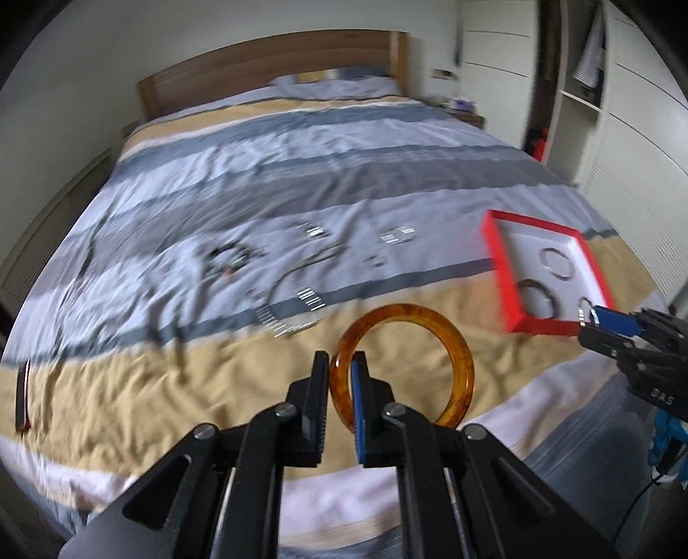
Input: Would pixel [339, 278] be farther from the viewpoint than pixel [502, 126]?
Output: No.
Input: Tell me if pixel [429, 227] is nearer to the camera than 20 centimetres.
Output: No.
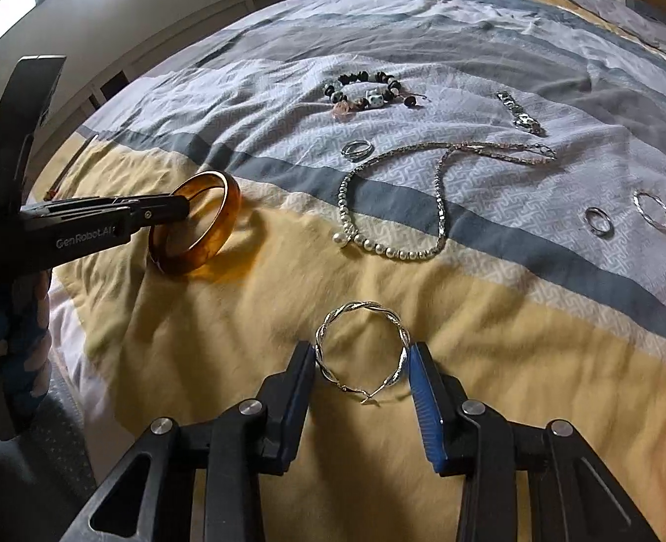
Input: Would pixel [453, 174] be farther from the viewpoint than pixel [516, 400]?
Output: Yes.
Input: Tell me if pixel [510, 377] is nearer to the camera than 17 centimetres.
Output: Yes.
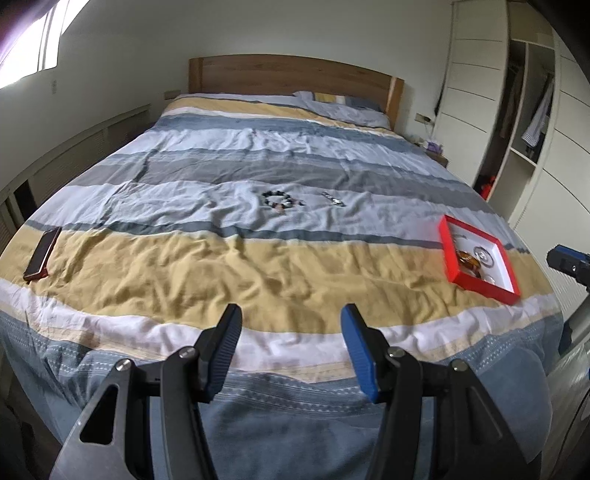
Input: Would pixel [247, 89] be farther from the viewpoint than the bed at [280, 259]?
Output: Yes.
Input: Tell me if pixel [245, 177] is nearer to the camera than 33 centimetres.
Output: No.
